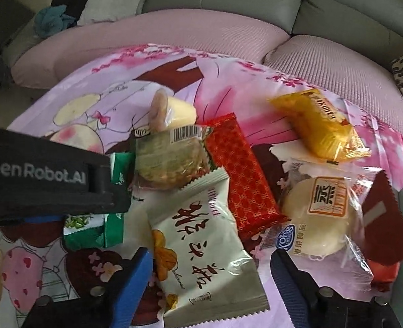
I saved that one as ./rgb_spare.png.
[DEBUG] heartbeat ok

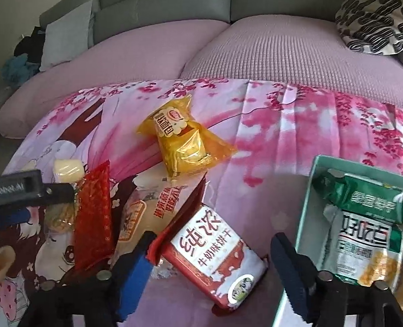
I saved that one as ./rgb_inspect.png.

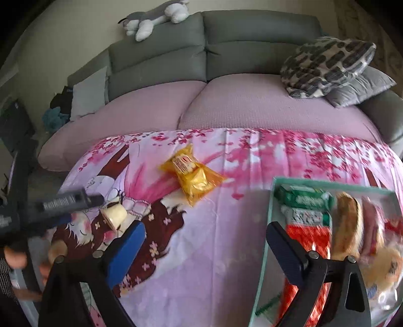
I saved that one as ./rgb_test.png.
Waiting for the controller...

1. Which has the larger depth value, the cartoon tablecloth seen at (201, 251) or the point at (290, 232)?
cartoon tablecloth seen at (201, 251)
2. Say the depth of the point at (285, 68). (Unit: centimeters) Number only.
44.4
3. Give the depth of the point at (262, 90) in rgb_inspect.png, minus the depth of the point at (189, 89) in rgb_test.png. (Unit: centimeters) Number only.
-40.7
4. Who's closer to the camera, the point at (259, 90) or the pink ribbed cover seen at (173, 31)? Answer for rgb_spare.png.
point at (259, 90)
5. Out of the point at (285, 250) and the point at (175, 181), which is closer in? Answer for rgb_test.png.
point at (285, 250)
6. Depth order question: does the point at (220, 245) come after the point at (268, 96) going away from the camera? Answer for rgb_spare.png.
No
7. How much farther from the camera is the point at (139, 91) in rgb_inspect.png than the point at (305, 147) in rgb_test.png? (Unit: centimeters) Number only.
6.3
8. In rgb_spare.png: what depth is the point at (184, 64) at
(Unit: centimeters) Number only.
29.1
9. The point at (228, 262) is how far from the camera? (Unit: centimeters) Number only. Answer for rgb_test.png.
16.7
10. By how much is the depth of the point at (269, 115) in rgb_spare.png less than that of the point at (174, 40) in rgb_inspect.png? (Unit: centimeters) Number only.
33.4
